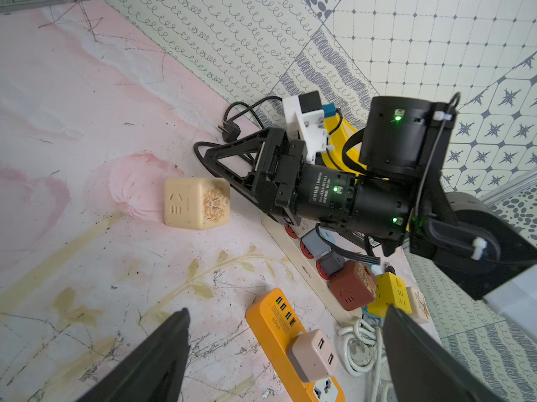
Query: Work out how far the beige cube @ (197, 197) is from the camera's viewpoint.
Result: 25.3 centimetres
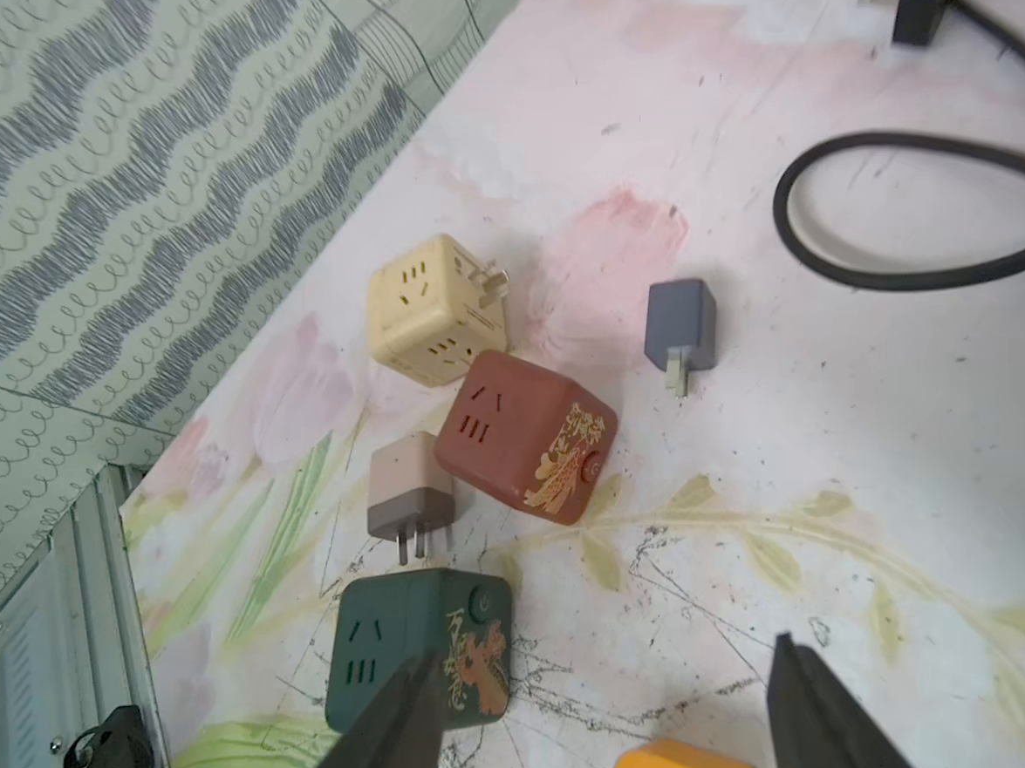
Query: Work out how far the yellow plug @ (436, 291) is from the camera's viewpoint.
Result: 30.8 centimetres
